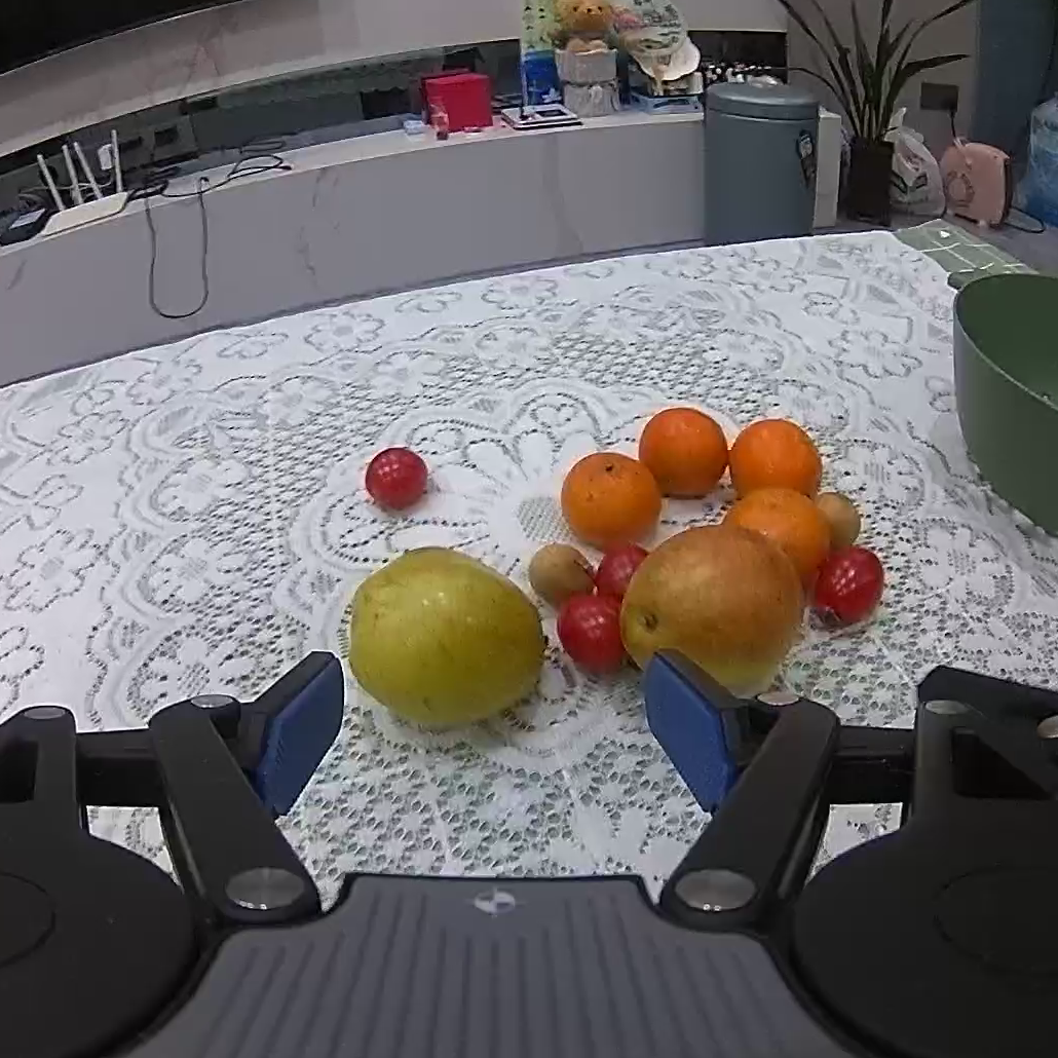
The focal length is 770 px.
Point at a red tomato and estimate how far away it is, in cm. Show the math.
Location: (394, 477)
Edges: (374, 499), (418, 455)
Apparent span = √((418 − 374)² + (499 − 455)²) = 62 px
True span ≈ 3.1 cm
Distance from the camera = focal length × true span ÷ apparent span = 770 × 3.1 ÷ 62 = 38.5 cm
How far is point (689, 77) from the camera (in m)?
1.647
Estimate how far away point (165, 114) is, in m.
1.541
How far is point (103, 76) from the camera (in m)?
1.441
